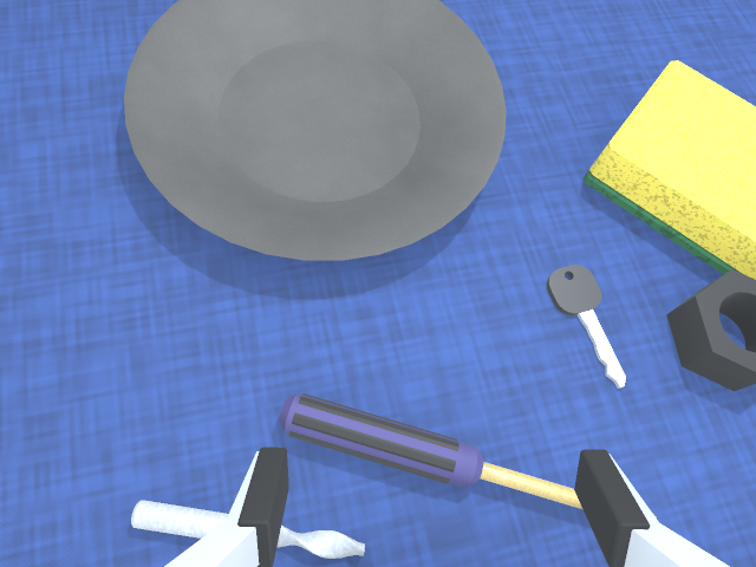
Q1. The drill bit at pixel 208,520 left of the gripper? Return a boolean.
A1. True

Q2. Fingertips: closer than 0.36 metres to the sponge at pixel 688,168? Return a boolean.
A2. True

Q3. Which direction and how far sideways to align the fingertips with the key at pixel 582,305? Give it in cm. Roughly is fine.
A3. 7 centimetres right

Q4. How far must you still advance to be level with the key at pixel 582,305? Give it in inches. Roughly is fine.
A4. Approximately 4 inches

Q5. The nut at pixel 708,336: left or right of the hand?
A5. Right

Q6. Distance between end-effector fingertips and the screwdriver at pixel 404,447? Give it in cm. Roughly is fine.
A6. Approximately 5 centimetres

